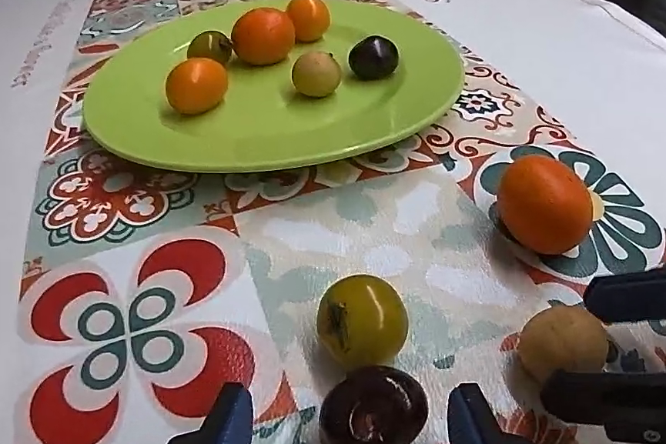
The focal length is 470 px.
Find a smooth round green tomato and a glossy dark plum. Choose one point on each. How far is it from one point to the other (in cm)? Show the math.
Smooth round green tomato: at (361, 318), depth ≈ 13.4 cm
Glossy dark plum: at (373, 414), depth ≈ 11.6 cm
Difference in the image plane ≈ 2.3 cm
Depth difference = 13.4 − 11.6 = 1.8 cm
Total distance = √(difference in the image plane² + depth difference²) = √(2.3² + 1.8²) = 2.9 cm
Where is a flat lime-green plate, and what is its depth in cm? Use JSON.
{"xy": [394, 128], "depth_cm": 19.9}
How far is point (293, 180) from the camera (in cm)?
20.6
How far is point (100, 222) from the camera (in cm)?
18.9
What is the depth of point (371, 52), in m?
0.24
